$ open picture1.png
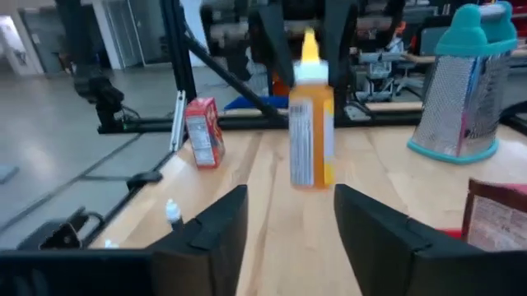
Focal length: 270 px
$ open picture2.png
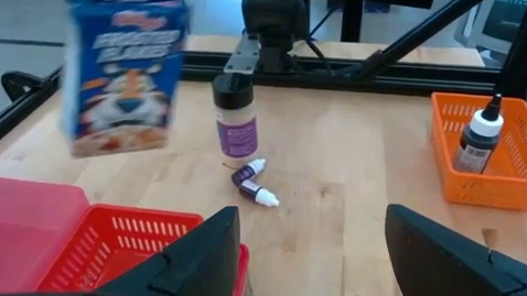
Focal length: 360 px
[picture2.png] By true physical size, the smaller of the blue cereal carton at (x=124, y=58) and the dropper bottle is the dropper bottle.
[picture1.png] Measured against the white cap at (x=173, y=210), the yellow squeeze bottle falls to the right in the image.
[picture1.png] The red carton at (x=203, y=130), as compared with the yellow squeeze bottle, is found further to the left in the image.
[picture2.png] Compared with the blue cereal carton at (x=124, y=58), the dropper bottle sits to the right in the photo.
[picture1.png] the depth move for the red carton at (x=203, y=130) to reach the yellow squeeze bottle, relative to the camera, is closer
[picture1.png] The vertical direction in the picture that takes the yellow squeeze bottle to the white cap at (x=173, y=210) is down.
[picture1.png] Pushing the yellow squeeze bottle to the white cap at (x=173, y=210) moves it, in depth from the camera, farther
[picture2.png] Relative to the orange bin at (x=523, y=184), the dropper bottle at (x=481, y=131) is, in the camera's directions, 4cm to the left, 5cm up and 1cm forward.
